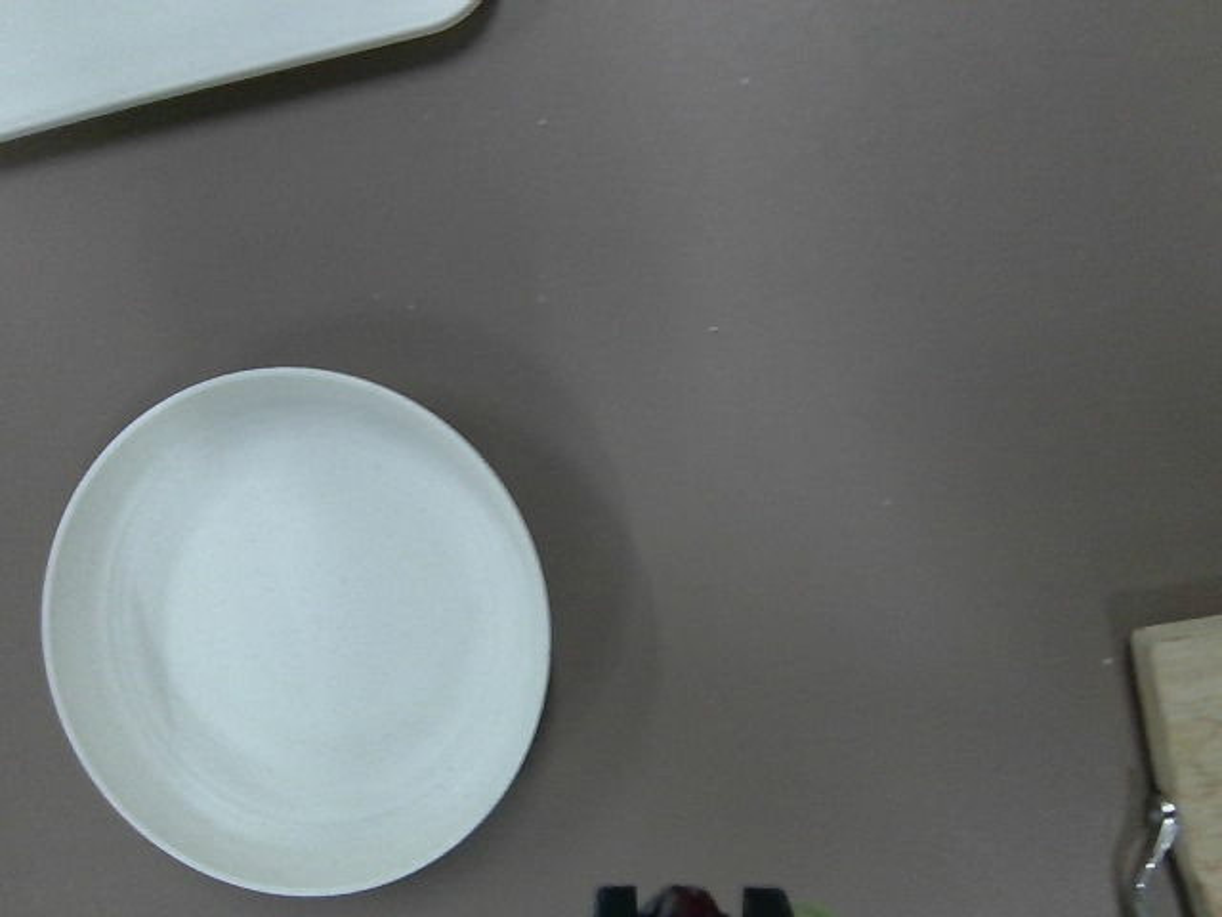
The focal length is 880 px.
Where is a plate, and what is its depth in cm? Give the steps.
Position in the image: (298, 629)
Edges: (41, 633), (550, 633)
Size in pixels = 550 - 41 = 509 px
Real size ≈ 20.4 cm
Depth = focal length * real size / size in pixels = 880 * 20.4 / 509 = 35.3 cm
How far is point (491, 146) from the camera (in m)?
0.344
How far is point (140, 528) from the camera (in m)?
0.354
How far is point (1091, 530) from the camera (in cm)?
32.7
